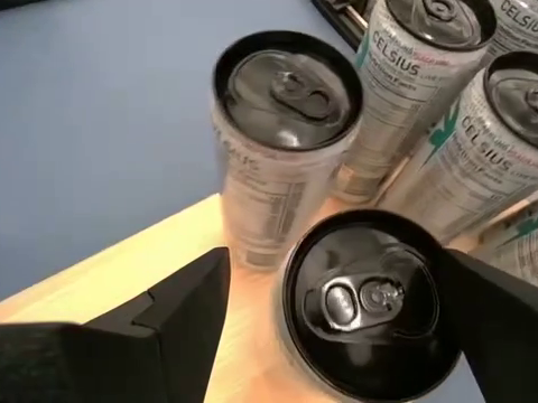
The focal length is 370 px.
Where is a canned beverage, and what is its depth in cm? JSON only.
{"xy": [287, 105], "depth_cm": 12.7}
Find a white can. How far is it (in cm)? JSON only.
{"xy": [536, 21], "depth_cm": 18.5}
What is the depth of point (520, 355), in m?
0.075
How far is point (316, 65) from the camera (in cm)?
13.6
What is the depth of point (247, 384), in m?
0.225
